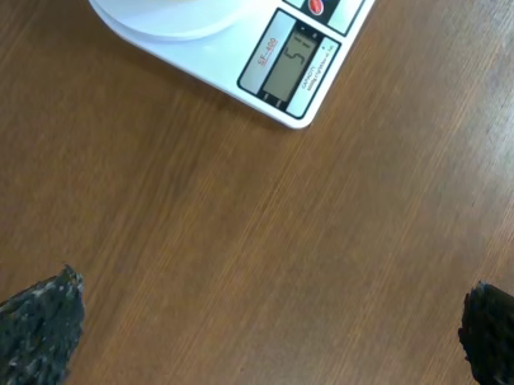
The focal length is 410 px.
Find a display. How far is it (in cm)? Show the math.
Location: (300, 47)
Edges: (274, 95), (305, 35)
Span in pixels = √((305 - 274)² + (95 - 35)²) = 68 px
Real span ≈ 5.1 cm
Depth = focal length · real span / span in pixels = 410 · 5.1 / 68 = 30.8 cm
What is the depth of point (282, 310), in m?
0.307
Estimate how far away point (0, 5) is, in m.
0.327
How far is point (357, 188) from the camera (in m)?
0.317
